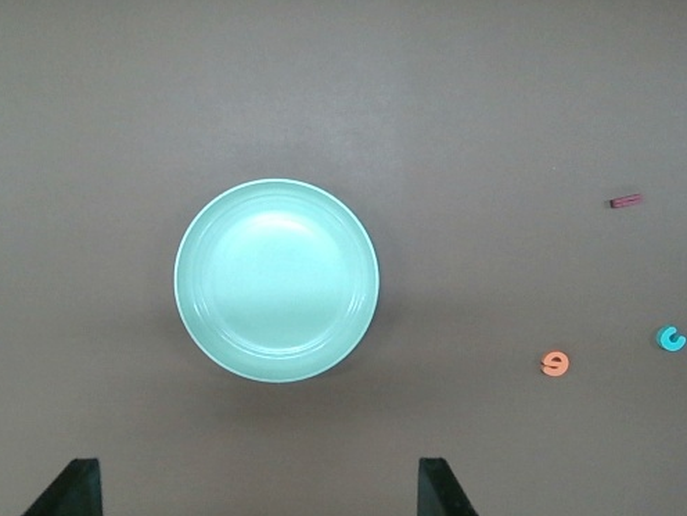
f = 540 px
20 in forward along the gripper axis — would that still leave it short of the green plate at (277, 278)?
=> Nope.
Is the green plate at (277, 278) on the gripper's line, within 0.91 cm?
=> Nope.
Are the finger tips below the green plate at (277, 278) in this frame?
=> Yep.
